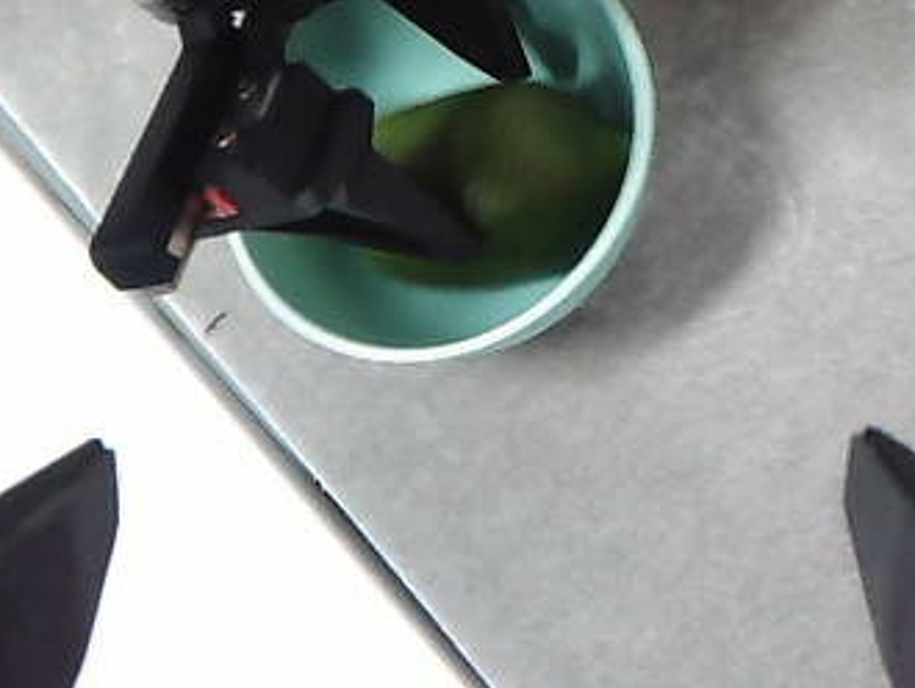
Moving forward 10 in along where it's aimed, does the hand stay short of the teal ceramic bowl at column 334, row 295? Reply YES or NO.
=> NO.
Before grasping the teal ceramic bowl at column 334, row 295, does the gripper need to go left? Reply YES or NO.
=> YES.
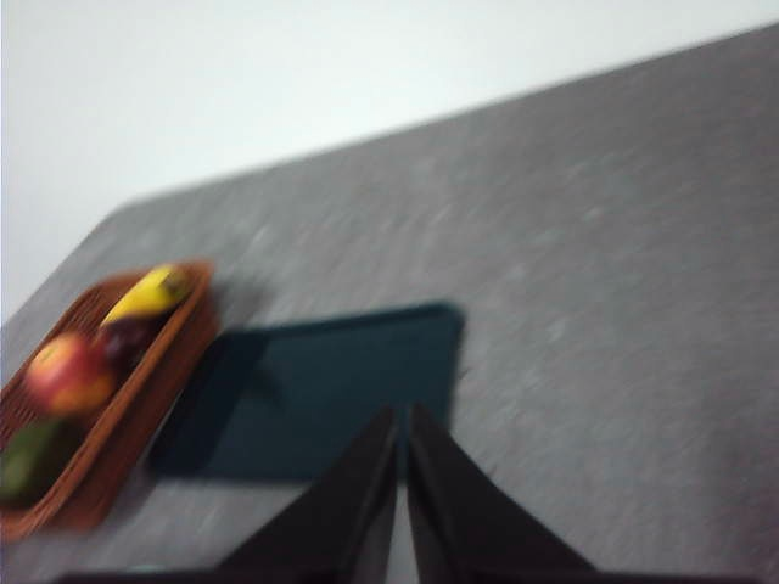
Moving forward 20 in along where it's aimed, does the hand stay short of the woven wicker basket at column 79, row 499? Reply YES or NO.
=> NO.
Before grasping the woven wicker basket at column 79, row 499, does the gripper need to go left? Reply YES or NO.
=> YES.
